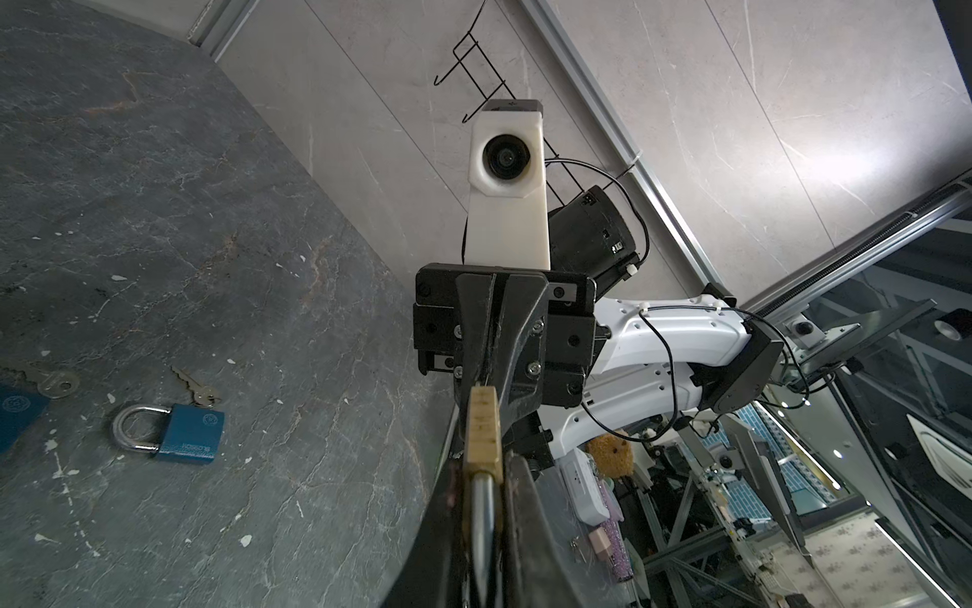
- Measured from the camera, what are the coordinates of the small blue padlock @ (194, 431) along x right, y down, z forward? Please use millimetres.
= (-219, 101, 255)
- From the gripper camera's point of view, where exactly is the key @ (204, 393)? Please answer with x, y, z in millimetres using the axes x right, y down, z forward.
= (-237, 84, 286)
